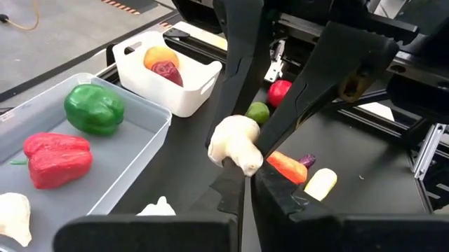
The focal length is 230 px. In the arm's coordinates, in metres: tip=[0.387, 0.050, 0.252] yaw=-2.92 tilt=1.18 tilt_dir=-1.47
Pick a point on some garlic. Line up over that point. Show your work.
Garlic: at (237, 130)
Where the gripper would land: (247, 167)
Gap right in the picture ≈ -0.008 m
Gap up in the picture ≈ 0.012 m
Picture right, in the arm's axes = (cos(yaw), sin(yaw)) = (cos(-2.92), sin(-2.92)) = (-0.976, -0.220)
Picture up, in the arm's axes = (-sin(yaw), cos(yaw)) = (0.220, -0.976)
Move = gap right × picture right + gap up × picture up = -0.008 × (-0.976, -0.220) + 0.012 × (0.220, -0.976) = (0.010, -0.010) m
Target = tip + move = (0.387, 0.050) + (0.010, -0.010) = (0.397, 0.040) m
Length of the move = √(0.010² + (-0.010)²) = 0.014 m
Lined up before moving (within 0.02 m)? 0.014 < 0.02, so yes
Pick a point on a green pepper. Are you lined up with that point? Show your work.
Green pepper: at (94, 106)
Where the gripper would land: (247, 167)
Gap right in the picture ≈ -0.175 m
Gap up in the picture ≈ 0.213 m
Picture right, in the arm's axes = (cos(yaw), sin(yaw)) = (cos(-2.92), sin(-2.92)) = (-0.976, -0.220)
Picture up, in the arm's axes = (-sin(yaw), cos(yaw)) = (0.220, -0.976)
Move = gap right × picture right + gap up × picture up = -0.175 × (-0.976, -0.220) + 0.213 × (0.220, -0.976) = (0.218, -0.169) m
Target = tip + move = (0.387, 0.050) + (0.218, -0.169) = (0.605, -0.119) m
Length of the move = √(0.218² + (-0.169)²) = 0.276 m
Lined up (within 0.02 m)? 0.276 ≥ 0.02, so no
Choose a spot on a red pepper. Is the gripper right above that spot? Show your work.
Red pepper: at (58, 153)
Where the gripper would land: (247, 167)
Gap right in the picture ≈ -0.186 m
Gap up in the picture ≈ 0.126 m
Picture right, in the arm's axes = (cos(yaw), sin(yaw)) = (cos(-2.92), sin(-2.92)) = (-0.976, -0.220)
Picture up, in the arm's axes = (-sin(yaw), cos(yaw)) = (0.220, -0.976)
Move = gap right × picture right + gap up × picture up = -0.186 × (-0.976, -0.220) + 0.126 × (0.220, -0.976) = (0.209, -0.082) m
Target = tip + move = (0.387, 0.050) + (0.209, -0.082) = (0.596, -0.032) m
Length of the move = √(0.209² + (-0.082)²) = 0.225 m
Lined up (within 0.02 m)? 0.225 ≥ 0.02, so no
